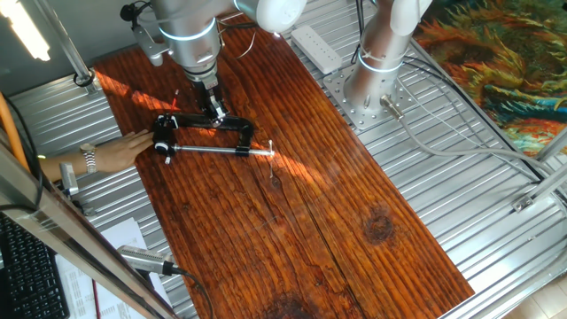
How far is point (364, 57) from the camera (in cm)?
110.3
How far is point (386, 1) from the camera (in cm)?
92.4
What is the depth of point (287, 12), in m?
0.66
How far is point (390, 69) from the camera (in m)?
1.11
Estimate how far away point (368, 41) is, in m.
1.06
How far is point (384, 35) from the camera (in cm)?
100.7
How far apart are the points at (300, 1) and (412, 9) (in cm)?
38.4
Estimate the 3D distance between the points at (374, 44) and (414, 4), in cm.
15.2
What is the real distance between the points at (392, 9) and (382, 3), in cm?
3.2
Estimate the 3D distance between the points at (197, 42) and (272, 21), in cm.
15.3
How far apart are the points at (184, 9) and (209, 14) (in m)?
0.06
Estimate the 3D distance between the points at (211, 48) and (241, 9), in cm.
10.8
